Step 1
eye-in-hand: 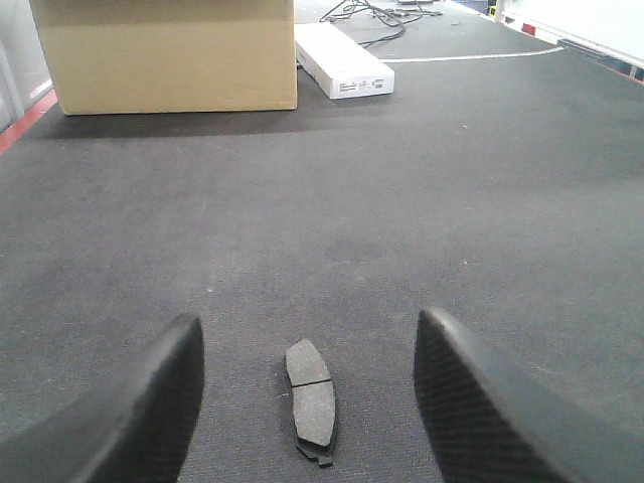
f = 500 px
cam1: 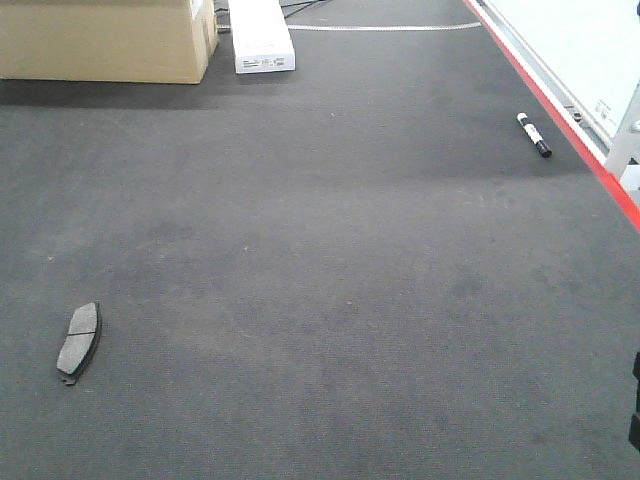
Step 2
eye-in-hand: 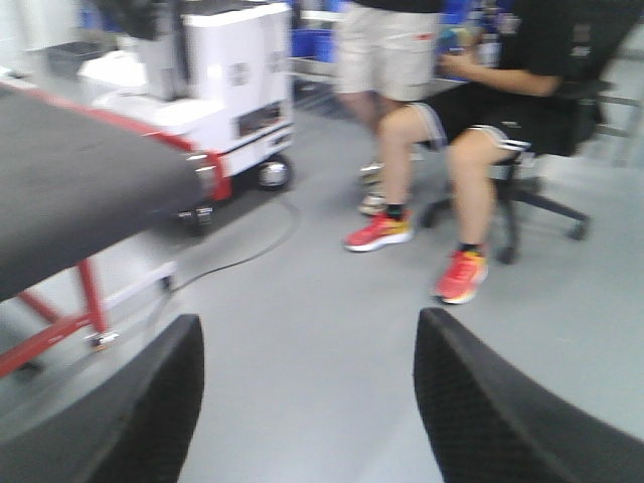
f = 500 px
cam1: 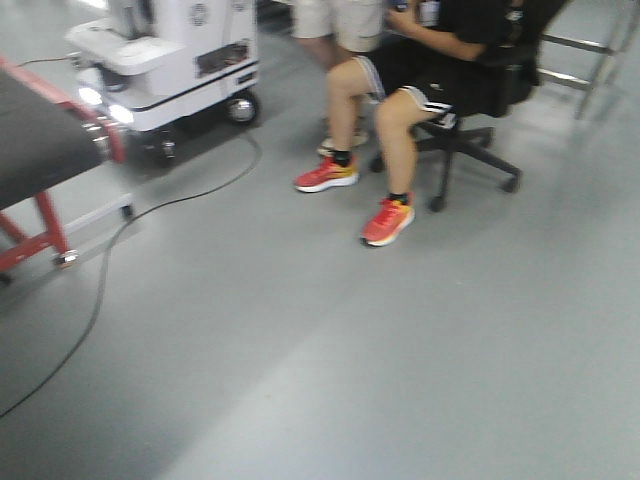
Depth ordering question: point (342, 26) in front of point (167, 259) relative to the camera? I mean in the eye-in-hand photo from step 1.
No
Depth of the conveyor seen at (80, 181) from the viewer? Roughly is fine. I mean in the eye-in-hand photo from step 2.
The conveyor seen at (80, 181) sits about 77 cm away.
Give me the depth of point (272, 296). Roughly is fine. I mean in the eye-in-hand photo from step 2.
Approximately 172 cm.
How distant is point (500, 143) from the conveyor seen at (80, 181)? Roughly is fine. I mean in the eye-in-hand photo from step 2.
About 115 cm, straight-line.
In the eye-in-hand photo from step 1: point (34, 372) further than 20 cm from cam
Yes
